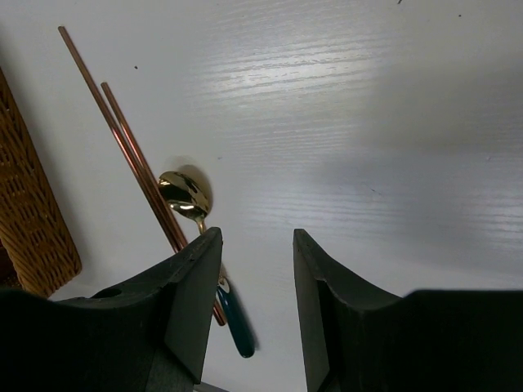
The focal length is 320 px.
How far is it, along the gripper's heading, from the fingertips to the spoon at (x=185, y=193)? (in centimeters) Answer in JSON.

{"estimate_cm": 7}

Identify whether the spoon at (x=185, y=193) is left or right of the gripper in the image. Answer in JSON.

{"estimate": "left"}

